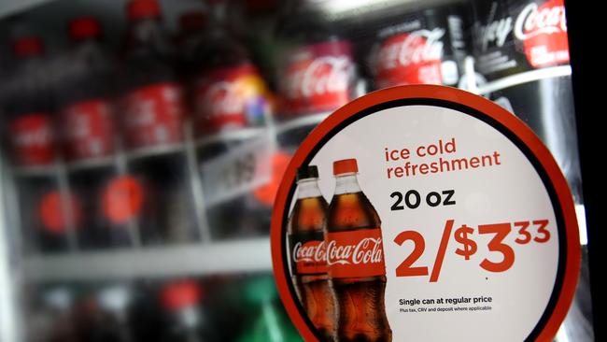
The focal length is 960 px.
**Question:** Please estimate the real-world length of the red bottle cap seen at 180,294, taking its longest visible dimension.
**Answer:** Probably 33 millimeters.

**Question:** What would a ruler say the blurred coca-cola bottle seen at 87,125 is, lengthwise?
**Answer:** It measures roughly 197 millimeters.

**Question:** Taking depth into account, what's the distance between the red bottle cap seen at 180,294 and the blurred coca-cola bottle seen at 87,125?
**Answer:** ~171 millimeters

